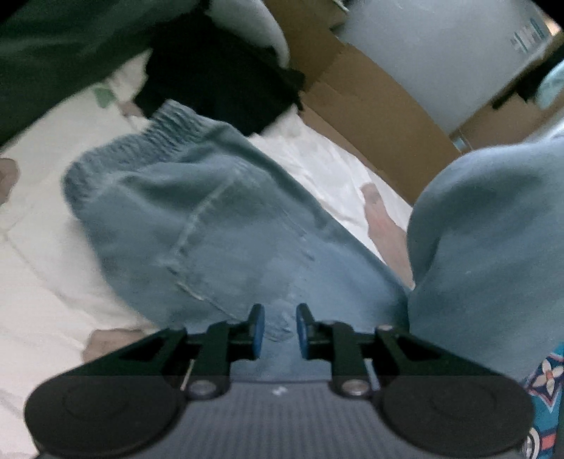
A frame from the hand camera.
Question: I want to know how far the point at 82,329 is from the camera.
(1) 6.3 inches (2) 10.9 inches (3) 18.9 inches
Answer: (1) 6.3 inches

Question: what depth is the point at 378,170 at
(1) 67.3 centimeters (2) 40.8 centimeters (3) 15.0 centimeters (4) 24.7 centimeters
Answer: (1) 67.3 centimeters

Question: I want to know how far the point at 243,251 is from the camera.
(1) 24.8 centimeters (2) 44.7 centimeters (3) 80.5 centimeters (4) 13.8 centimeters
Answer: (1) 24.8 centimeters

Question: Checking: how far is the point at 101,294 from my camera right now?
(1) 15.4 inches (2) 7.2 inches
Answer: (2) 7.2 inches

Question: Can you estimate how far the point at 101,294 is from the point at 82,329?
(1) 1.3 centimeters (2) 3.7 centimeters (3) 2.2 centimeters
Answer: (2) 3.7 centimeters

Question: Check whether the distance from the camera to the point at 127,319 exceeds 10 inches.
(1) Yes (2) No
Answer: (2) No

